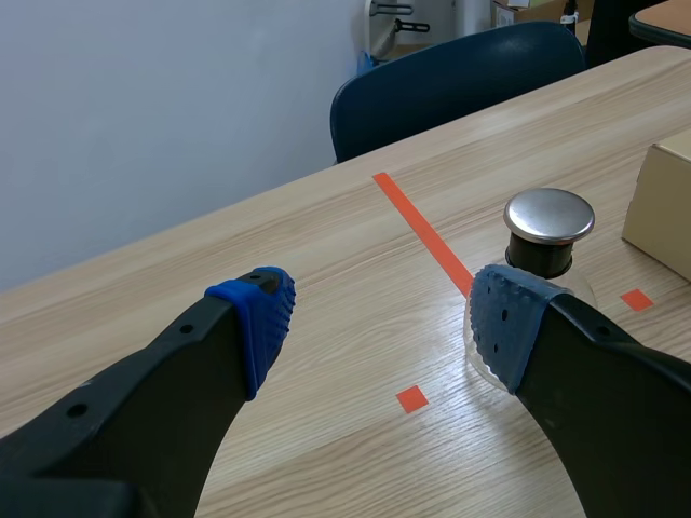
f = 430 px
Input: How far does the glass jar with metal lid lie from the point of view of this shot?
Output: 24.1 cm.
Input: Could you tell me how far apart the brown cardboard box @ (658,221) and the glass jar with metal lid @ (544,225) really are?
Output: 20.8 cm.
